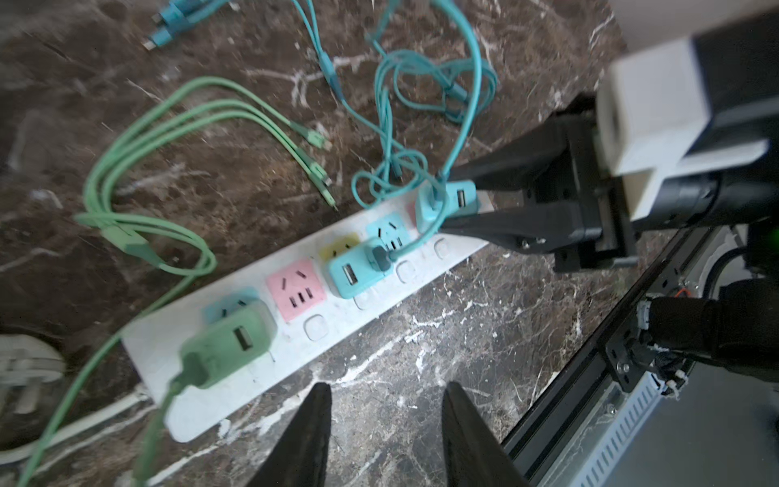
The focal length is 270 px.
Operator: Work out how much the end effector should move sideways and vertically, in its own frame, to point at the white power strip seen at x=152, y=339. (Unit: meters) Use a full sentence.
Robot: Aligning the claw with the white power strip seen at x=152, y=339 in the end effector's frame takes 0.145 m to the left and 0.038 m down.
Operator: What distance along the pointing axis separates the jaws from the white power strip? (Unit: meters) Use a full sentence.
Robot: The remaining forward travel before the fingers are even with the white power strip is 0.064 m.
